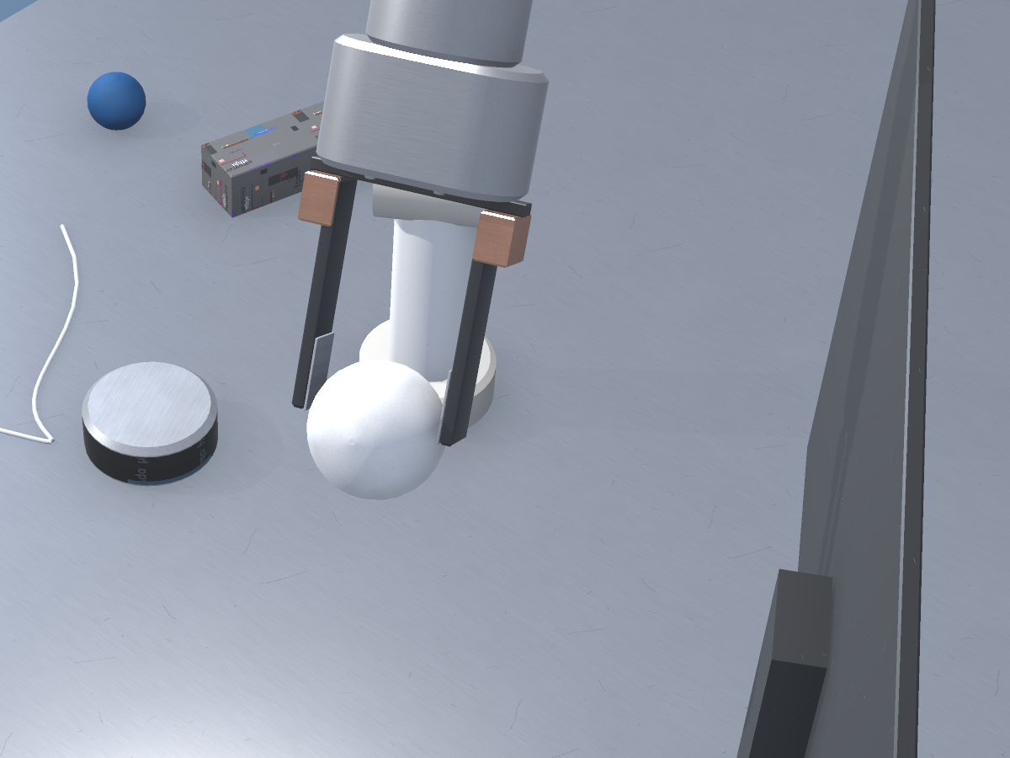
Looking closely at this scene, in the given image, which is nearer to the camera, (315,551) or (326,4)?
(315,551)

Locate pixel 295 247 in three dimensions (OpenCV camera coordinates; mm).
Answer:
(-148, -93, 1654)

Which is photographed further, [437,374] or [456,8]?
[437,374]

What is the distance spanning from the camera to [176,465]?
146.8cm

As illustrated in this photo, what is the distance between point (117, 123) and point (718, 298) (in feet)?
1.50

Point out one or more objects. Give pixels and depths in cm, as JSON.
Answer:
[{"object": "can", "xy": [150, 424], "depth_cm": 147.0}]

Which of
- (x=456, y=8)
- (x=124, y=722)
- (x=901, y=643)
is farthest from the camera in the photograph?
(x=124, y=722)

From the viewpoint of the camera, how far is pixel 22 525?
4.752 ft

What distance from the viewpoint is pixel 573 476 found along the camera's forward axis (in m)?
1.51

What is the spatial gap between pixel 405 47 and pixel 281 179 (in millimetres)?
642

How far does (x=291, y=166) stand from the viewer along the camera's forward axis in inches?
65.93

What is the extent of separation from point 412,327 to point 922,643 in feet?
1.22

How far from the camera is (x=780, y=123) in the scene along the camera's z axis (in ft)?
5.89

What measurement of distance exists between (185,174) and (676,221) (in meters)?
0.36

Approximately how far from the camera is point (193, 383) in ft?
4.92

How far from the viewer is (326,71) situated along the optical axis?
180.5cm

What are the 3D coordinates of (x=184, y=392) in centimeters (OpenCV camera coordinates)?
(-20.4, 0.9, 149.2)

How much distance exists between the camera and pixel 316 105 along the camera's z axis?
171.0 cm
